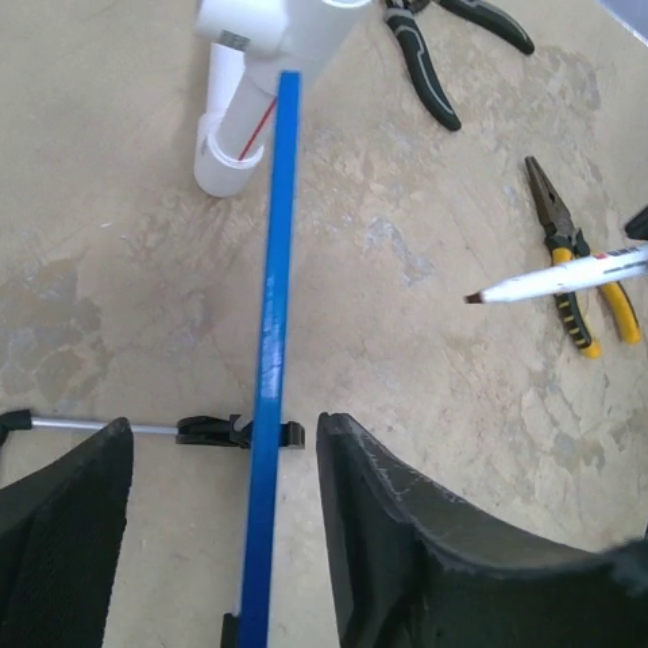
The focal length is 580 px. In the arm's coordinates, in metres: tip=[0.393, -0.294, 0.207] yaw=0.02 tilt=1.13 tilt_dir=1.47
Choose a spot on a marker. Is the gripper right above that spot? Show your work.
Marker: pixel (563, 277)
Spot straight below the gripper: (234, 424)
Gap right in the image ≈ 0.104 m
Gap up in the image ≈ 0.049 m
Image right, in the arm's axes = (cos(yaw), sin(yaw)) = (cos(0.02), sin(0.02)) = (1.000, 0.020)
Image up, in the arm's axes = (-sin(yaw), cos(yaw)) = (-0.020, 1.000)
Move = gap right × image right + gap up × image up = 0.104 × (1.000, 0.020) + 0.049 × (-0.020, 1.000) = (0.103, 0.051) m
Target = tip + move = (0.393, -0.294) + (0.103, 0.051) = (0.496, -0.243) m
Distance to move = √(0.103² + 0.051²) = 0.115 m
Lined up (within 0.02 m)? 0.115 ≥ 0.02, so no
